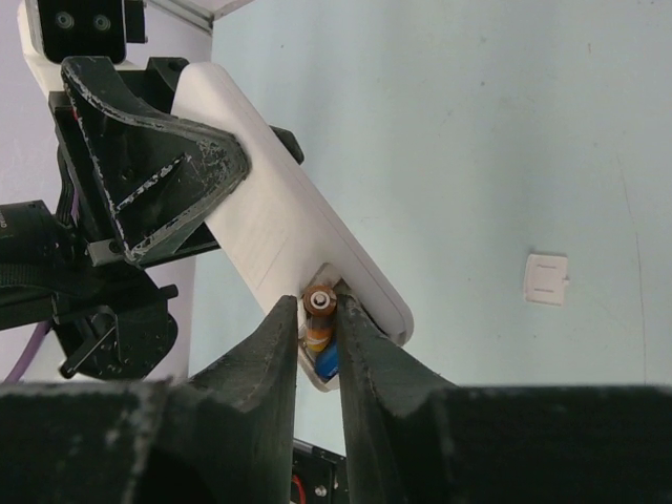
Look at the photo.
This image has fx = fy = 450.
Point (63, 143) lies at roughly 20.7 centimetres from the camera.
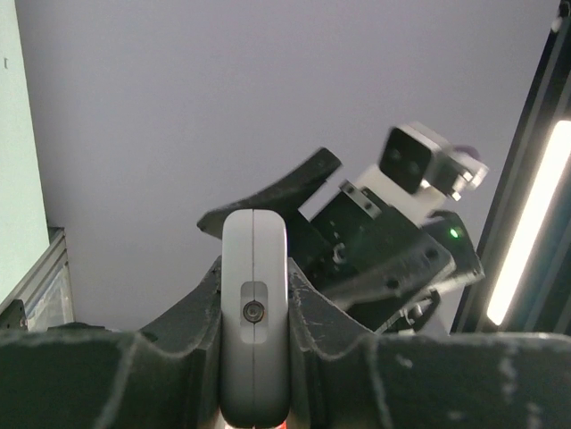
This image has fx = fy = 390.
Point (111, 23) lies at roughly 62.1 centimetres from the camera.
